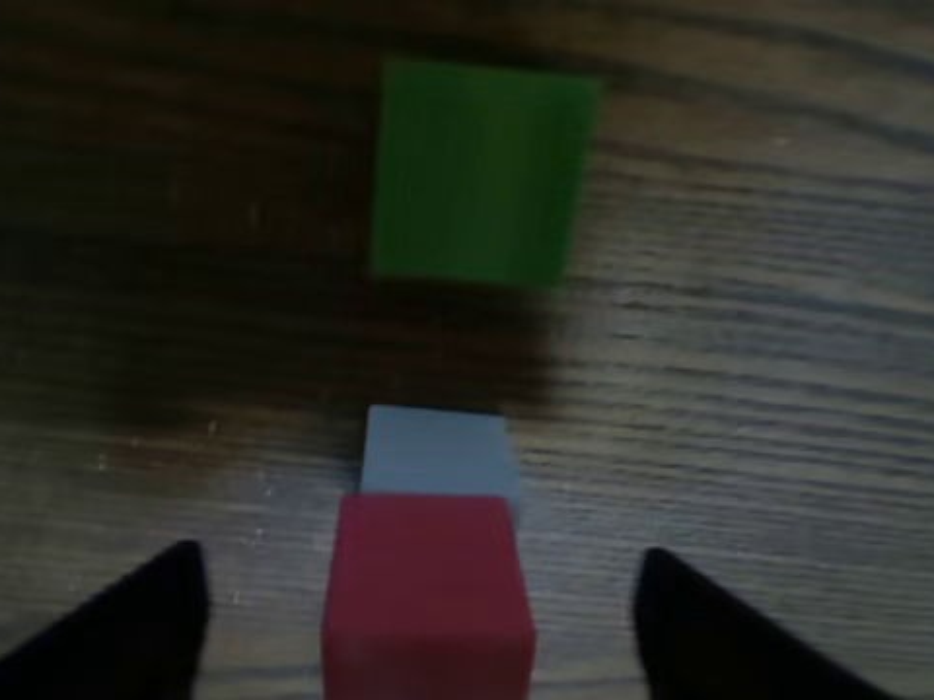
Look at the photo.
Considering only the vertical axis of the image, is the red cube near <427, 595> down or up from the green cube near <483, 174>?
Down
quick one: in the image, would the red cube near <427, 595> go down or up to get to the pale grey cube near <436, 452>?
Up
